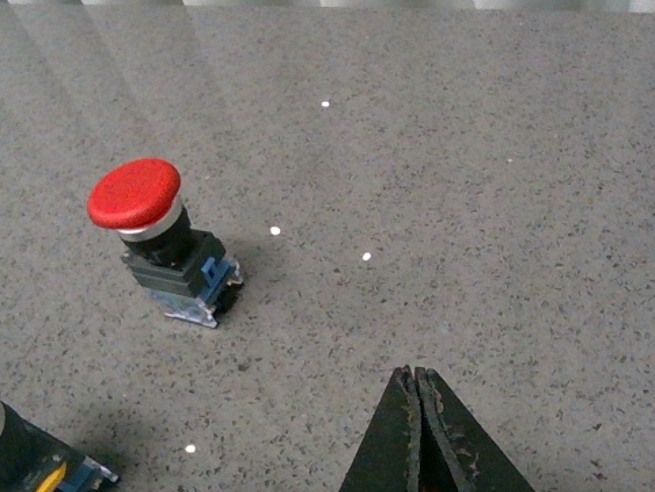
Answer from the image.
Work out how far the surface at x=0, y=212 is from the camera's viewpoint. Roughly is fine. Don't use digits. Answer: Thirty-seven centimetres
Which object has the greater depth, the surface at x=42, y=485 or the surface at x=271, y=71? Answer: The surface at x=271, y=71
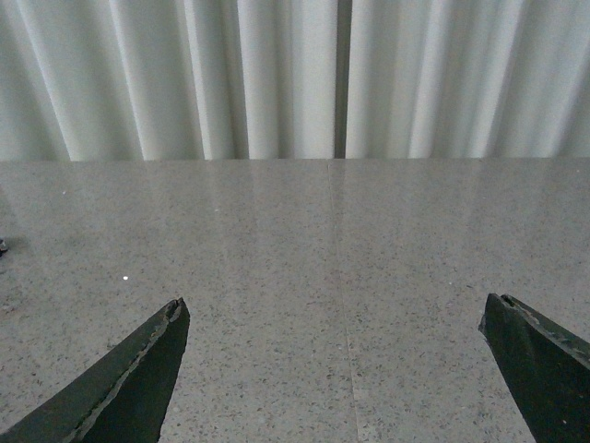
Work out how far the surface at x=524, y=247 is from the camera's viewpoint. Roughly is fine. Don't use digits. Answer: Forty-one centimetres
Which object has the greater depth, the surface at x=66, y=383 or the surface at x=567, y=224? Answer: The surface at x=567, y=224
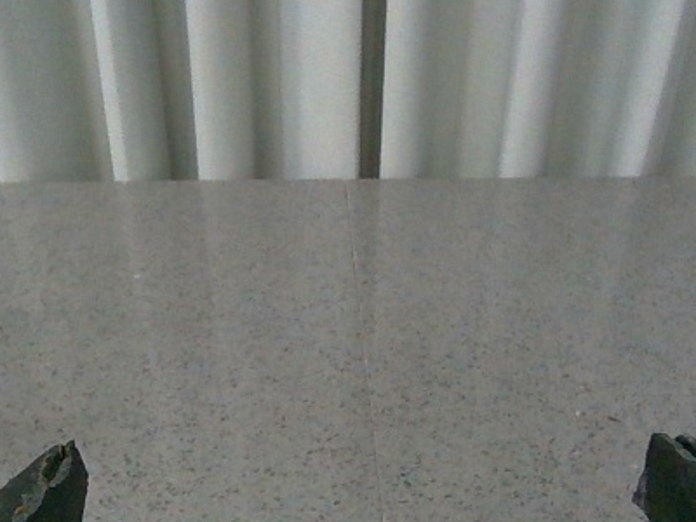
Work out how far the surface at x=60, y=374 is from the camera's viewpoint. Roughly is fine. Don't use digits. Answer: Thirty-eight centimetres
Which object has the greater depth, the surface at x=287, y=510 or the surface at x=486, y=408? Answer: The surface at x=486, y=408
